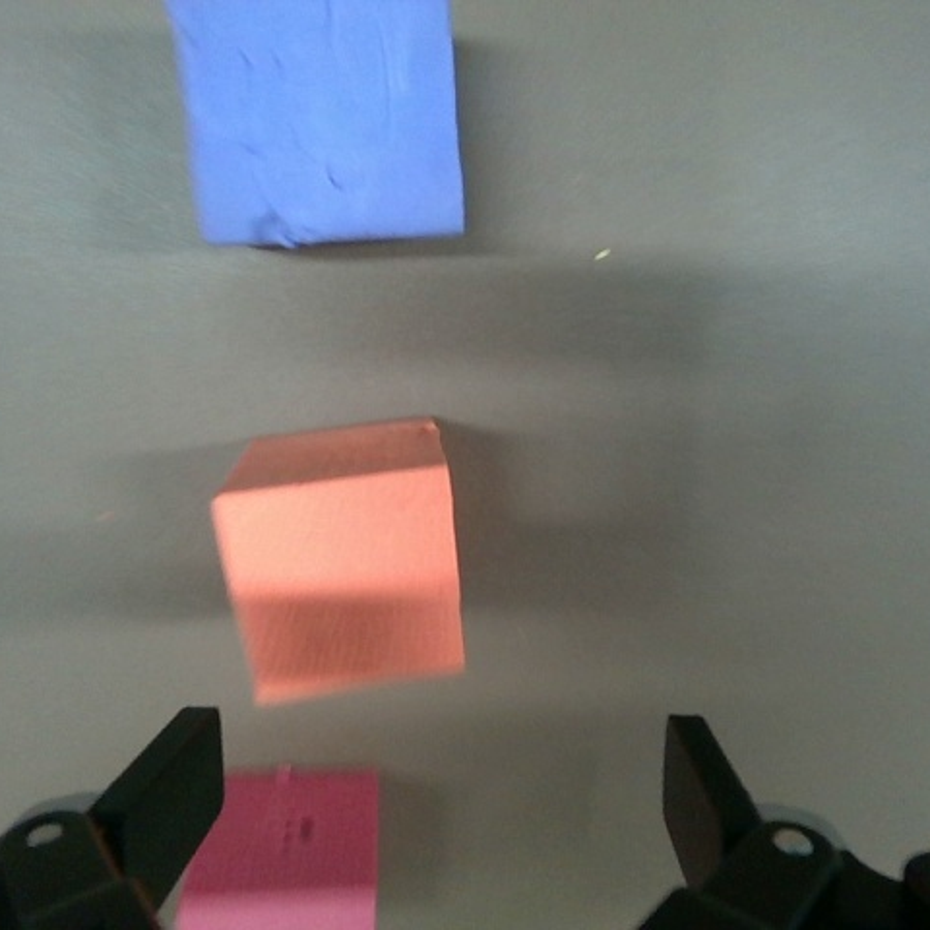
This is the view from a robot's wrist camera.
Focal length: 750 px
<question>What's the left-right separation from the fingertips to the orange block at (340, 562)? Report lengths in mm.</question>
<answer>Left 29 mm</answer>
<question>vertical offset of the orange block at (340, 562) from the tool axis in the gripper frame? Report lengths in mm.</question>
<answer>Up 37 mm</answer>
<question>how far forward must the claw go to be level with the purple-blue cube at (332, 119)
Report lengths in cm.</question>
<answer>Roughly 2.0 cm</answer>
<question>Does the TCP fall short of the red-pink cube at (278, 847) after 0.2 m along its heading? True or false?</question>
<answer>False</answer>
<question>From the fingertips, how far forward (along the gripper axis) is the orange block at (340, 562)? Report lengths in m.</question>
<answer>Roughly 0.030 m</answer>
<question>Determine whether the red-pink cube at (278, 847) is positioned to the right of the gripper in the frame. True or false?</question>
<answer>False</answer>
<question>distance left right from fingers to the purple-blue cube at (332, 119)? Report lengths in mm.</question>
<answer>Left 27 mm</answer>
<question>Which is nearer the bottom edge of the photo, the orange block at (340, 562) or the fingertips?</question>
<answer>The fingertips</answer>
